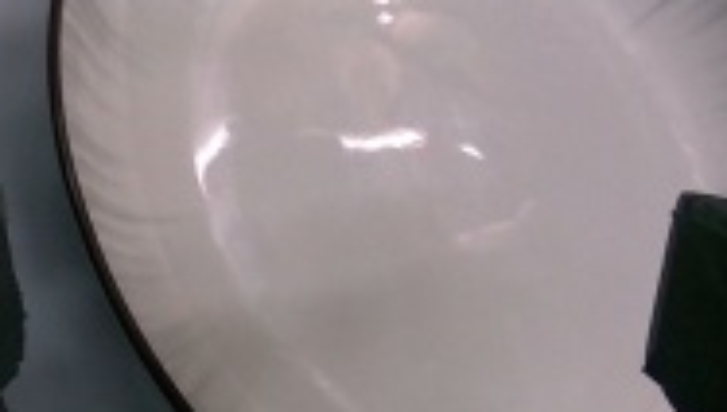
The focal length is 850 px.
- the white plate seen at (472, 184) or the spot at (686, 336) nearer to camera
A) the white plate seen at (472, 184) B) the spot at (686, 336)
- B)
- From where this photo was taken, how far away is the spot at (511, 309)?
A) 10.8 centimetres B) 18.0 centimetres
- B)
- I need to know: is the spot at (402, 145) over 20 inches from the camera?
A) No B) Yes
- A)
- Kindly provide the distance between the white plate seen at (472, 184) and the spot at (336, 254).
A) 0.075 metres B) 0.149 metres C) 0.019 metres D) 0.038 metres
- D)
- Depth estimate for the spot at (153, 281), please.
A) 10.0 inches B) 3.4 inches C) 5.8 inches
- C)
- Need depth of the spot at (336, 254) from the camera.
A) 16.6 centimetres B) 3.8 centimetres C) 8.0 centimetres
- A)
